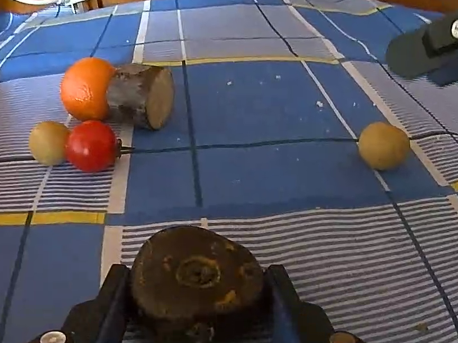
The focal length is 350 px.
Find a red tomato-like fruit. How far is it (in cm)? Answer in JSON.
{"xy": [91, 149], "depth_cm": 15.5}
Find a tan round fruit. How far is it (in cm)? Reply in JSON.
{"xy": [384, 146], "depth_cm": 15.2}
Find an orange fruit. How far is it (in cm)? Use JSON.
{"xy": [85, 82], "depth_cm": 18.0}
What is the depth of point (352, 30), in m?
0.318
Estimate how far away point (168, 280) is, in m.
0.100
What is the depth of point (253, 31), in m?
0.304
